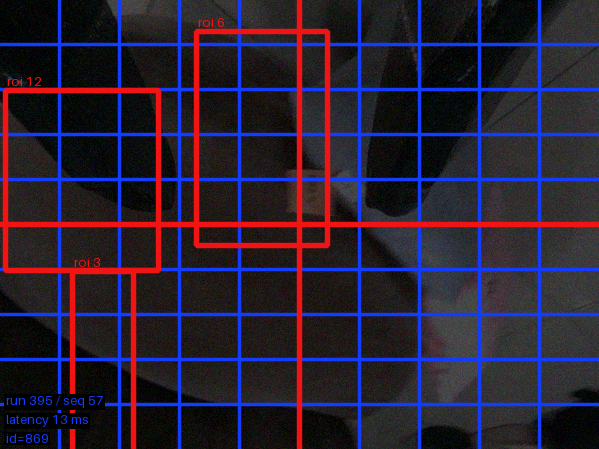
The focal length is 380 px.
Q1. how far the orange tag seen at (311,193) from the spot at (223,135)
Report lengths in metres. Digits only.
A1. 0.092

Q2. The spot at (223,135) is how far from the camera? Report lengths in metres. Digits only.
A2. 0.324

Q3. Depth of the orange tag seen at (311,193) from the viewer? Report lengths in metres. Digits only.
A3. 0.344

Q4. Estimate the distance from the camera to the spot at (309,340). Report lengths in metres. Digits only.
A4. 0.439

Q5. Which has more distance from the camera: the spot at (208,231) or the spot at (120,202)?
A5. spot at (208,231)

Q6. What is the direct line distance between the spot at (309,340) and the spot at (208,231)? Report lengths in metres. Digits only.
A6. 0.179

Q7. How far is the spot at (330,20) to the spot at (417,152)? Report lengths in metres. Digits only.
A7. 0.601

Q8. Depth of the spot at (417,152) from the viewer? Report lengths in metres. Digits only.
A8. 0.068

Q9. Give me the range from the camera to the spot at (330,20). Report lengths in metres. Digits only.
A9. 0.582

